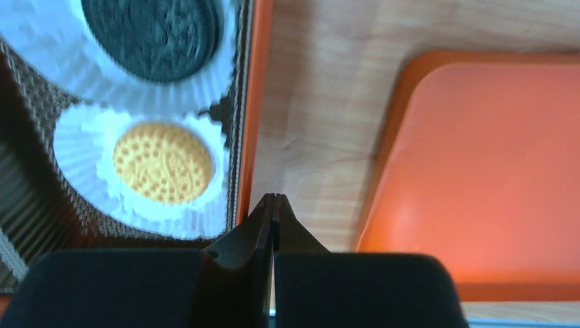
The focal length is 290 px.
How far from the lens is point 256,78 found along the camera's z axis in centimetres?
12.5

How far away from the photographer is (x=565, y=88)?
0.142 metres

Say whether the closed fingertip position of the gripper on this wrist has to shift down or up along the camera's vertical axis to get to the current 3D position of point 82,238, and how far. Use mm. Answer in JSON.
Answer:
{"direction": "down", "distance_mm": 26}

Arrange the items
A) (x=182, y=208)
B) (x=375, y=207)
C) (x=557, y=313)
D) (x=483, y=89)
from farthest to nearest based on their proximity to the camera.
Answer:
(x=557, y=313), (x=375, y=207), (x=182, y=208), (x=483, y=89)

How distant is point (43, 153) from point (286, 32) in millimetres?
132

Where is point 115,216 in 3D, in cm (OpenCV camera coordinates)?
(-9.7, 3.1, 16.5)

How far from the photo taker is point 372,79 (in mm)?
137

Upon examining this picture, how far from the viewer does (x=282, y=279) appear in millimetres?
32

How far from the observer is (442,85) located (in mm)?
139

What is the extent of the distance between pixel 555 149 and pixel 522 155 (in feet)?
0.059

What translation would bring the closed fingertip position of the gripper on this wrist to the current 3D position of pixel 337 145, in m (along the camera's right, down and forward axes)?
(0.033, -0.028, 0.011)

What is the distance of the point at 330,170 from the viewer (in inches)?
6.73

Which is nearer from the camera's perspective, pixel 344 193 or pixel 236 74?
pixel 236 74

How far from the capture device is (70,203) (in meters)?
0.163

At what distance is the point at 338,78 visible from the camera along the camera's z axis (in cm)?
13.6

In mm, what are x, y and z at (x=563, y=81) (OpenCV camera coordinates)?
(131, -38, 139)

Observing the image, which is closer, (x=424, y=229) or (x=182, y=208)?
(x=182, y=208)

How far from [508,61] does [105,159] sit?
0.193 meters

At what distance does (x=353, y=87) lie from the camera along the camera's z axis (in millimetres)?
139

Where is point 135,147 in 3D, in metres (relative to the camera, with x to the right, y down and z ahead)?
(-0.071, -0.007, 0.137)

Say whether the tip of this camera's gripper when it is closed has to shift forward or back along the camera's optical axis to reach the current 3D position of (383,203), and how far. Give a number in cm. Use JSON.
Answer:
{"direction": "forward", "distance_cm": 4.1}

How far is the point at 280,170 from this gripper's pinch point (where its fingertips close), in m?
0.026

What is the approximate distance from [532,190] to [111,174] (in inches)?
9.82

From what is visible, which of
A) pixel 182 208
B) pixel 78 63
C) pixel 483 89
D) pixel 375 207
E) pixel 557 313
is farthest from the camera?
pixel 557 313

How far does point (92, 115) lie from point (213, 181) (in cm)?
6.3

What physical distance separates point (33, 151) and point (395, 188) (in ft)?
0.641
